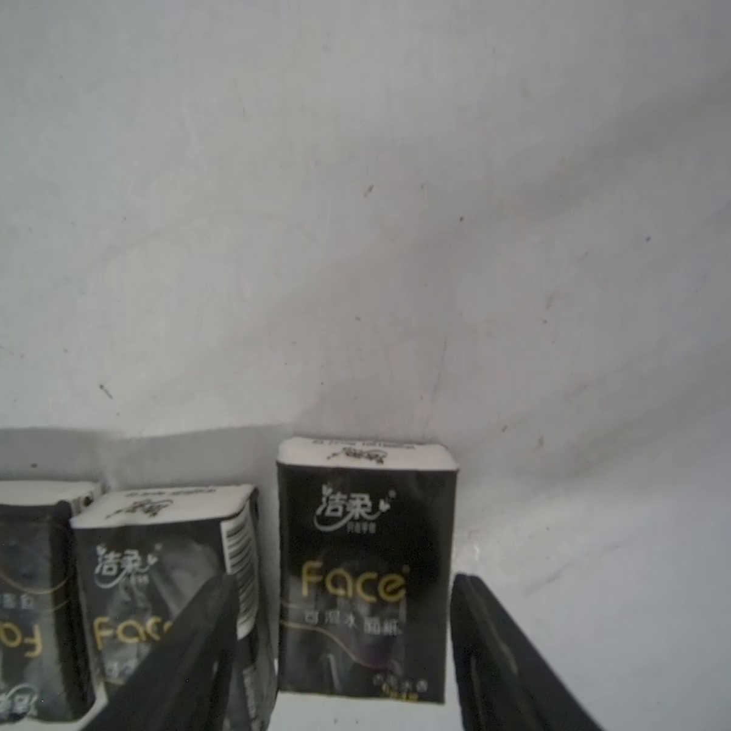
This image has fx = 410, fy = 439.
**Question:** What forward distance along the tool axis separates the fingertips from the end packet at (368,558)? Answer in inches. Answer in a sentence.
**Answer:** Looking down the gripper's axis, the fingertips are behind the end packet at (368,558) by 0.4 in.

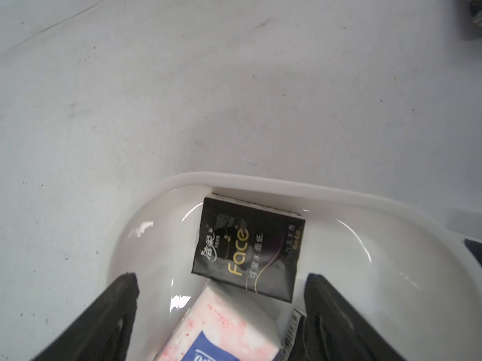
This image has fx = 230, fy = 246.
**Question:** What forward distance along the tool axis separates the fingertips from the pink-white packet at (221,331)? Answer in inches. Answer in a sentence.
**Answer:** Looking down the gripper's axis, the fingertips are behind the pink-white packet at (221,331) by 0.5 in.

